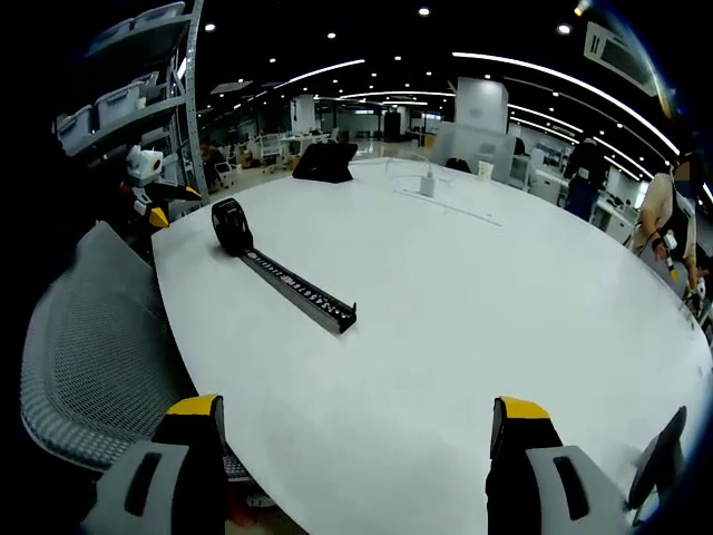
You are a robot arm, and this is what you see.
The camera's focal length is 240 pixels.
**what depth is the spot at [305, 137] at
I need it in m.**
3.91 m

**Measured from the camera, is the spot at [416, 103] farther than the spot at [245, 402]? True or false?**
True

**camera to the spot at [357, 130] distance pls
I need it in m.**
5.07 m

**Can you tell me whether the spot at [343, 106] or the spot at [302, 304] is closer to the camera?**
The spot at [302, 304]

